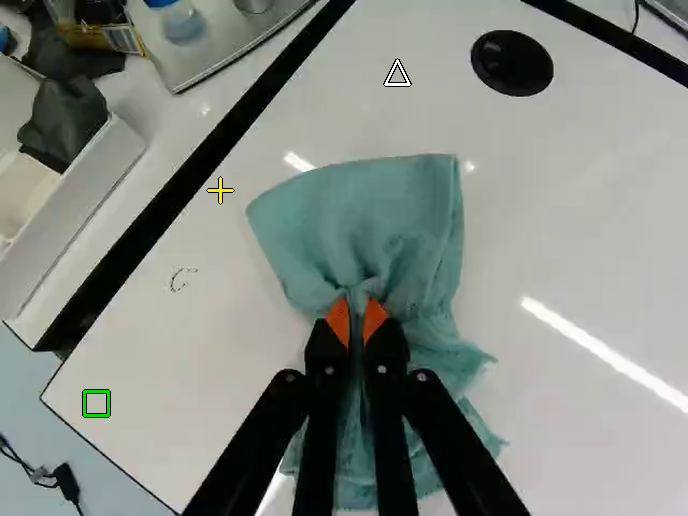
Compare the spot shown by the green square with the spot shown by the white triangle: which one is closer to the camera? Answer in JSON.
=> {"value": "spot shown by the green square"}
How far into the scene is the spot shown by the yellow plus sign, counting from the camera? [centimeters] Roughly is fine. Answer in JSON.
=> {"value_cm": 23}
